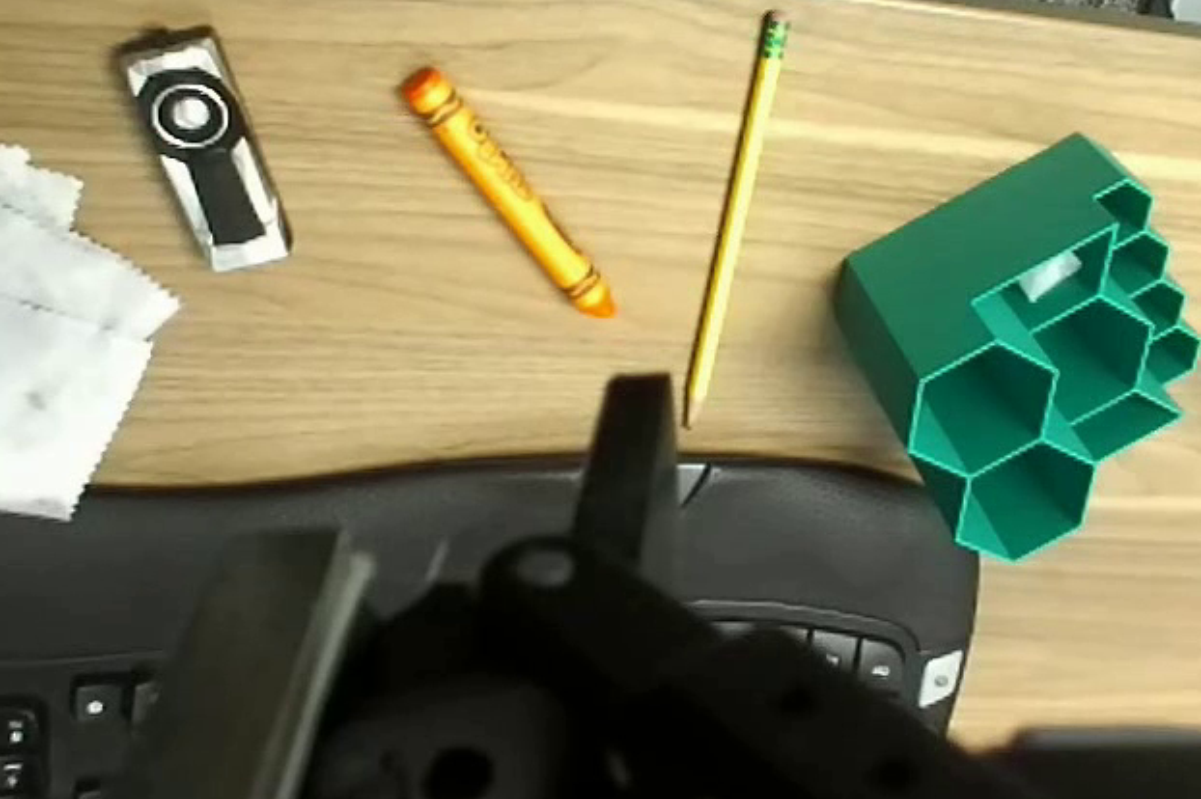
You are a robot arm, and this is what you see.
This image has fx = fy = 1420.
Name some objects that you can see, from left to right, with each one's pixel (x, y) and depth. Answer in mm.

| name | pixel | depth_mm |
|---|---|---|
| orange crayon | [427, 93] | 456 |
| green pen holder | [1024, 332] | 481 |

